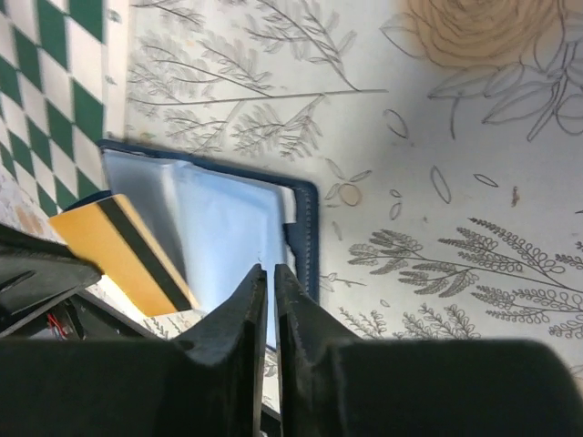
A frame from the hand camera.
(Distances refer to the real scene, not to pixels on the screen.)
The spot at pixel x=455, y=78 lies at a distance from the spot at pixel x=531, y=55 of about 1.9 centimetres.
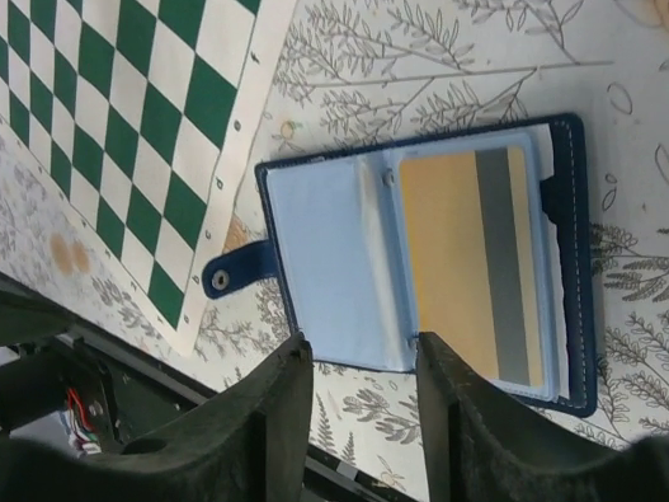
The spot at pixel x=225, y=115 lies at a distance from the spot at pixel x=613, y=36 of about 19.1 centimetres.
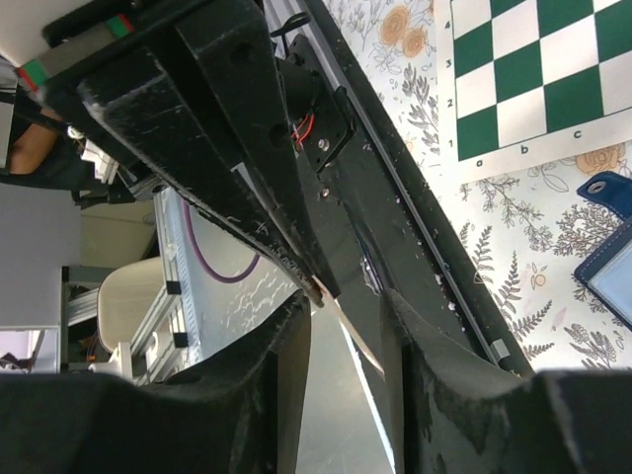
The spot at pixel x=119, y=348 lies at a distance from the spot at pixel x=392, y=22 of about 88.3 centimetres.
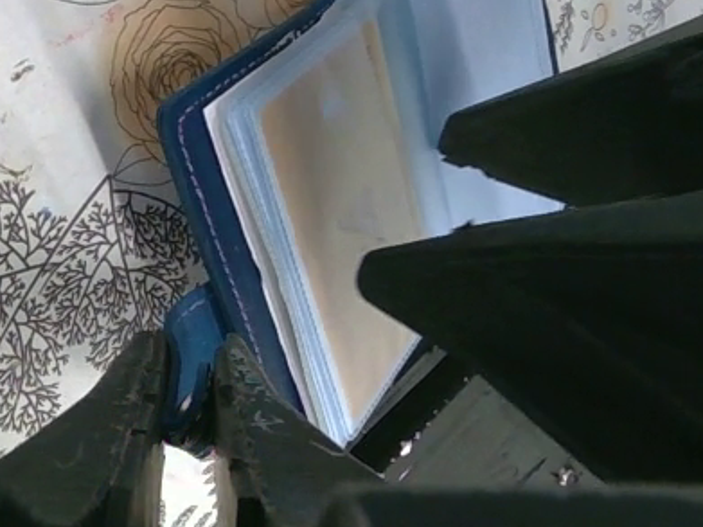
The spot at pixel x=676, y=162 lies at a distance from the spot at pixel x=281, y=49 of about 9.8 centimetres.
